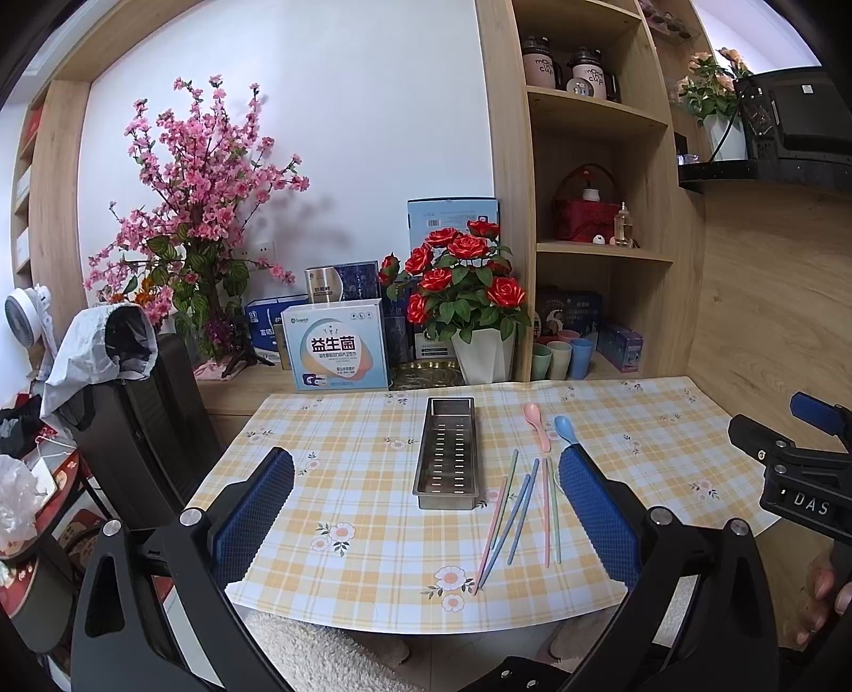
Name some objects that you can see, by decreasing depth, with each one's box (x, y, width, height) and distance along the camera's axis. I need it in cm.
- white cardboard box: [282, 299, 108, 92], 85.0 cm
- red handbag: [553, 163, 67, 80], 82.5 cm
- blue plastic cup: [569, 338, 25, 42], 81.9 cm
- red rose plant: [84, 75, 225, 281], 75.6 cm
- red rose plant: [380, 221, 151, 123], 66.8 cm
- pink spoon: [522, 402, 29, 51], 66.1 cm
- blue spoon: [554, 415, 24, 30], 60.7 cm
- metal utensil tray: [413, 398, 66, 112], 50.2 cm

